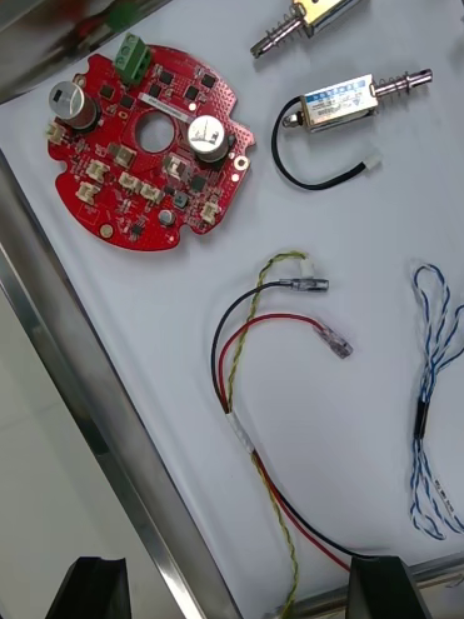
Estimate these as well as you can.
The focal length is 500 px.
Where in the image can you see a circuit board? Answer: column 149, row 144
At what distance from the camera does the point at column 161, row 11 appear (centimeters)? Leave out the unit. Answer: 22
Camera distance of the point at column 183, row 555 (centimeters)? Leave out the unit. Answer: 25
